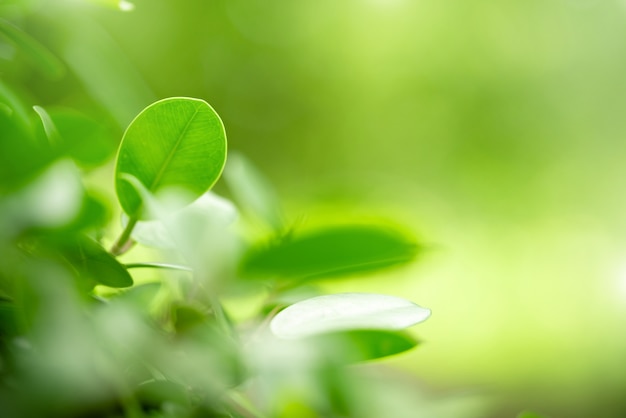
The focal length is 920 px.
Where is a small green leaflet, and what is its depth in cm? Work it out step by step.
Location: (331, 253)
Endpoints: (241, 265), (417, 245)
Span in the image = sqrt((417 - 241)**2 + (265 - 245)**2) = 177 px
True span ~ 5.0 cm
Depth = focal length * true span / span in the image = 920 * 5.0 / 177 = 26.0 cm
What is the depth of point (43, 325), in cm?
26.0
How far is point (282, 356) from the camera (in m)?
0.283
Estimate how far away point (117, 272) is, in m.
0.316
